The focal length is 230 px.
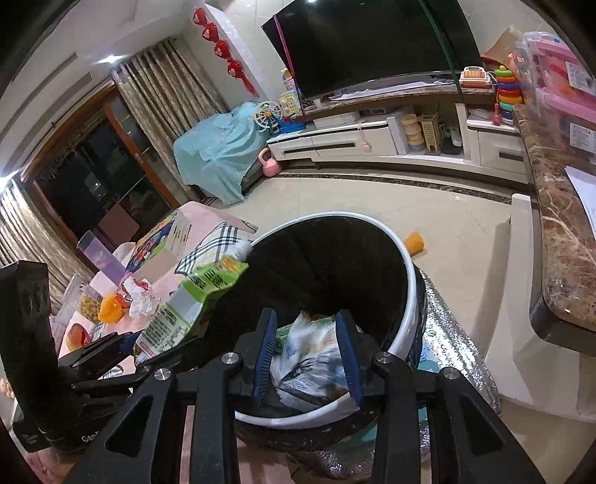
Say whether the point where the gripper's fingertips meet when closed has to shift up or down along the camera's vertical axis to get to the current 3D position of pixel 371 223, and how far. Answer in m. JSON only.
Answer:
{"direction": "up", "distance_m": 0.064}

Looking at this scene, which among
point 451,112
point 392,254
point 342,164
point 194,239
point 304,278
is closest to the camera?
point 392,254

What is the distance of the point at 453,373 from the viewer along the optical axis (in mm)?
62

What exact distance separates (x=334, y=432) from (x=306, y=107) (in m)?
1.653

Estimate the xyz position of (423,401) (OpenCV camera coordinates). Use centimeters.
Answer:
(4.4, 5.3, 6.2)

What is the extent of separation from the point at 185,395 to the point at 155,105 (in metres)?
2.897

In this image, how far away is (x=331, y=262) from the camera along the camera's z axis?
0.258m

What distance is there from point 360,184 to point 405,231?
1.600 ft

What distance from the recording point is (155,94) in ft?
5.497

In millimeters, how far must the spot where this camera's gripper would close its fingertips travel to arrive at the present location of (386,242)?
96

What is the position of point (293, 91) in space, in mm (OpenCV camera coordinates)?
(-67, -1210, 1376)

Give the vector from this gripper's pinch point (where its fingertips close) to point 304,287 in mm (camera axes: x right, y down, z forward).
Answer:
(2, 3, 156)

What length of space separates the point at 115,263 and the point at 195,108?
2.454m

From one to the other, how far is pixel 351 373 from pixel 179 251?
1.447 feet

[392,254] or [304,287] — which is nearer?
[392,254]

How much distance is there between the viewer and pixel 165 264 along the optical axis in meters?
0.400

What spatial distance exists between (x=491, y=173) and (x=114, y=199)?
4263 mm

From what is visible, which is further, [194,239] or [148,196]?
[148,196]

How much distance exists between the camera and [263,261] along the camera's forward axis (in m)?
0.264

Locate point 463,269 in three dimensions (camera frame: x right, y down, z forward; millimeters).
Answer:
(525, 44, 617)

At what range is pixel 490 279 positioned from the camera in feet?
1.768

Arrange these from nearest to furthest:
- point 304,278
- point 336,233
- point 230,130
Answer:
point 336,233 → point 304,278 → point 230,130

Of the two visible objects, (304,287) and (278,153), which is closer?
(304,287)

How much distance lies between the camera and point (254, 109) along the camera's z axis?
1.652 metres

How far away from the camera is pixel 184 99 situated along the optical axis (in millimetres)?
1938

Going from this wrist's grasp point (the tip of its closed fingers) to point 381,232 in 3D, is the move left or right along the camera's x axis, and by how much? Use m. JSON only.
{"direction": "right", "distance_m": 0.064}

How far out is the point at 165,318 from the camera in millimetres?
142
